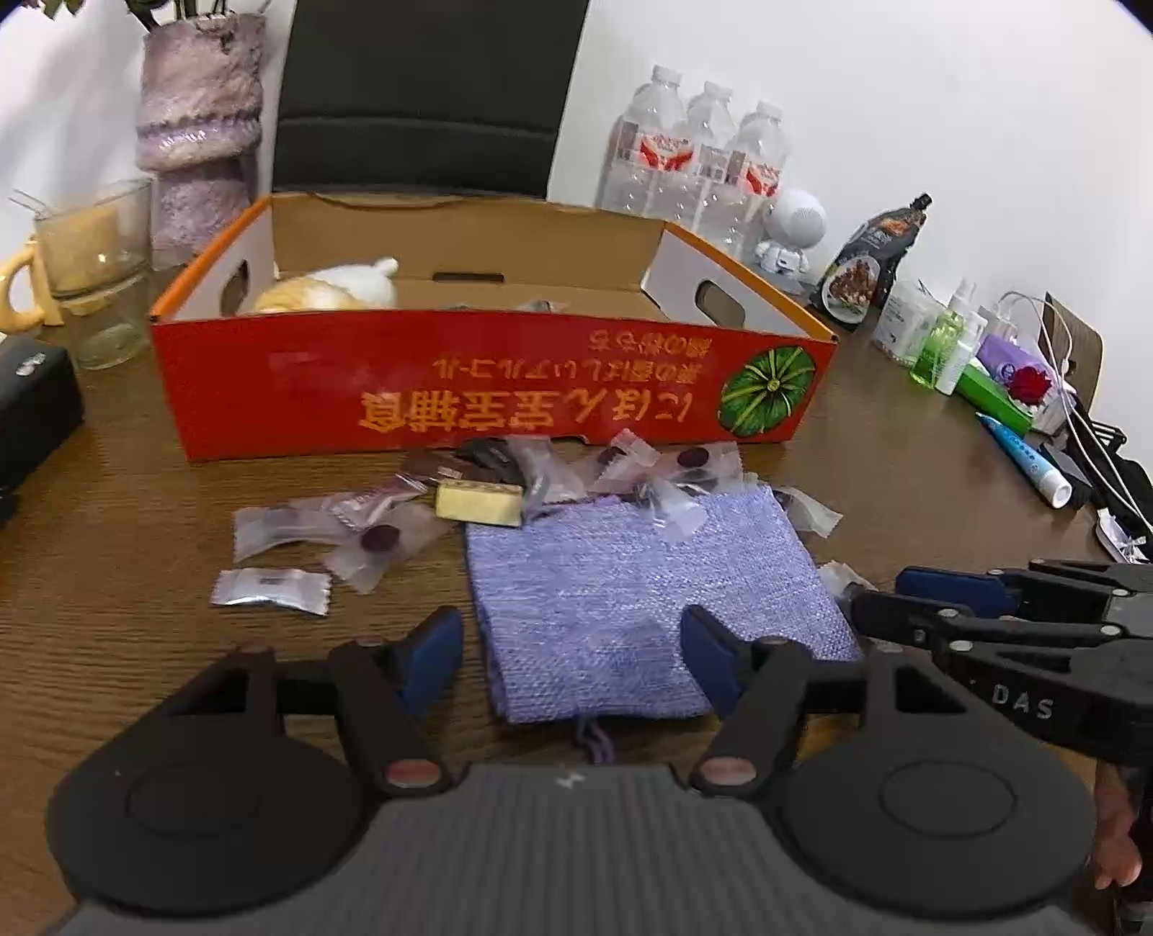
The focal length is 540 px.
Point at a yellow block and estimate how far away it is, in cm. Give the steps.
Position in the image: (478, 500)
Edge pixels: (434, 498), (523, 507)
Span in pixels = sqrt((523 - 434)^2 + (507 - 498)^2) = 89 px
Real span: about 3.3 cm
Distance = focal length * real span / span in pixels = 540 * 3.3 / 89 = 20.0 cm
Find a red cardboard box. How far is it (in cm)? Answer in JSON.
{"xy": [490, 390], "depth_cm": 22.1}
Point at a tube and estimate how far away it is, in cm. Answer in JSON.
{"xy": [1023, 460], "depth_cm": 38.3}
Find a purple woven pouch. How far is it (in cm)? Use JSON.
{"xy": [633, 582], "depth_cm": 19.1}
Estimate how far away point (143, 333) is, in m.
0.25
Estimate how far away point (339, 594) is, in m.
0.17
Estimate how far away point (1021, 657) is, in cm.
10.7
